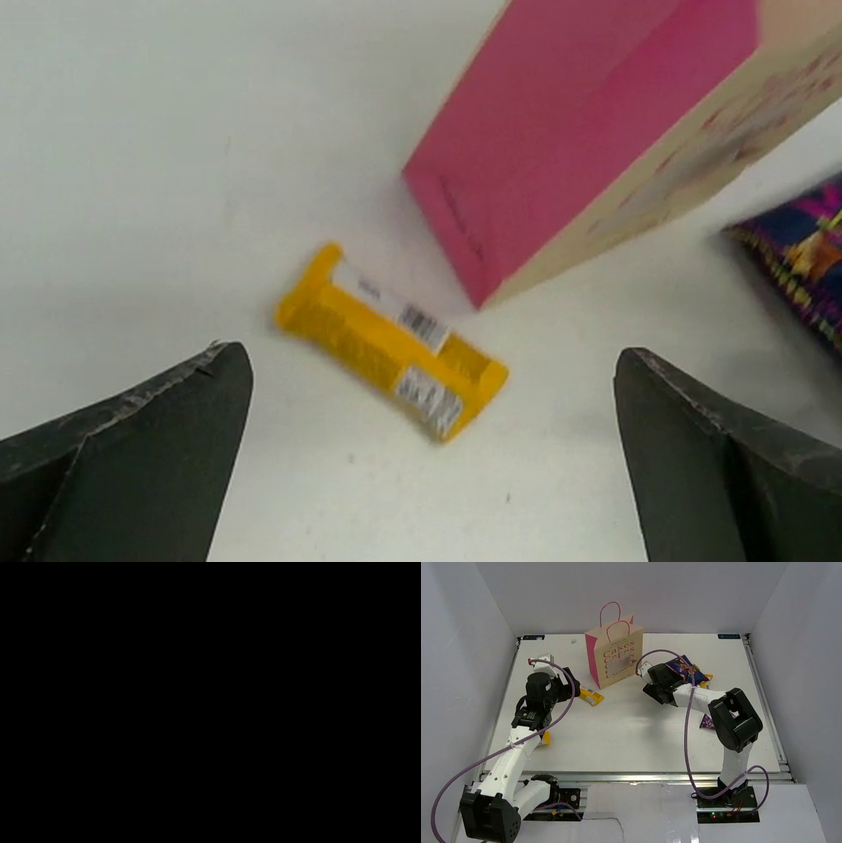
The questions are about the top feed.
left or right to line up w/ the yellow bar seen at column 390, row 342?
Left, that's it.
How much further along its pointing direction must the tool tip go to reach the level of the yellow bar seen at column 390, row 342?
Around 0.136 meters forward.
